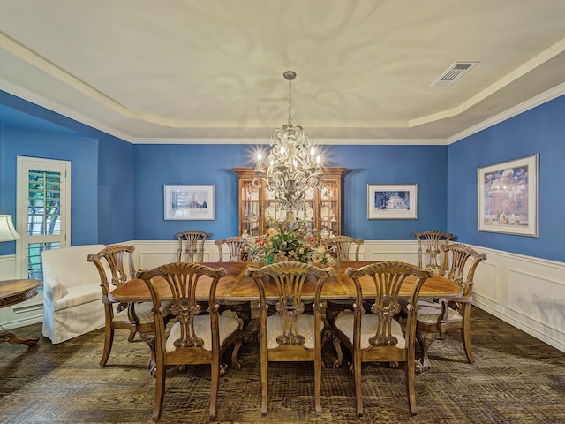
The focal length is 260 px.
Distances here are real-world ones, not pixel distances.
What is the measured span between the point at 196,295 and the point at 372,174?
142 inches

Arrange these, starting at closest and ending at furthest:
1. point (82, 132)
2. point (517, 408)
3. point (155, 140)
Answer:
point (517, 408)
point (82, 132)
point (155, 140)

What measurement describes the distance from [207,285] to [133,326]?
0.72 m

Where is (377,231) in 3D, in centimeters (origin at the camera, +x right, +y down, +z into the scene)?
(165, 34, 448)

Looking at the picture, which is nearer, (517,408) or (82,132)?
(517,408)

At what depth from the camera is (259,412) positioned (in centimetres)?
186

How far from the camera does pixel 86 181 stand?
372 cm

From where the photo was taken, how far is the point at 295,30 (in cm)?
193

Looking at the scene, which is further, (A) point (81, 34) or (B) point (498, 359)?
(B) point (498, 359)

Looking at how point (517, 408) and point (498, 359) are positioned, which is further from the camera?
point (498, 359)

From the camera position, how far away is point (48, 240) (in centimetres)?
345

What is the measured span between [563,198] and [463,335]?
178cm

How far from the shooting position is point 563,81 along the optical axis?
100 inches

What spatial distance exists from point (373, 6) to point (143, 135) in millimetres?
3831

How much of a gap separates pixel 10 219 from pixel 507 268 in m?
5.71

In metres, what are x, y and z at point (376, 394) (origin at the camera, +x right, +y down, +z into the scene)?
(0.74, 1.43, 2.03)

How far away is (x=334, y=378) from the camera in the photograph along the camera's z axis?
2.21 m

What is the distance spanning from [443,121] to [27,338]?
5.63 metres

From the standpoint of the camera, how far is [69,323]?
283cm

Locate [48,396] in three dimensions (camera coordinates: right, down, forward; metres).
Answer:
(-1.82, 1.44, 2.02)

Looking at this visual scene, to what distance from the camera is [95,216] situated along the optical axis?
376cm

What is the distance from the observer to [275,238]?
2.44m

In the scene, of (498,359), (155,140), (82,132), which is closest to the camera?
(498,359)
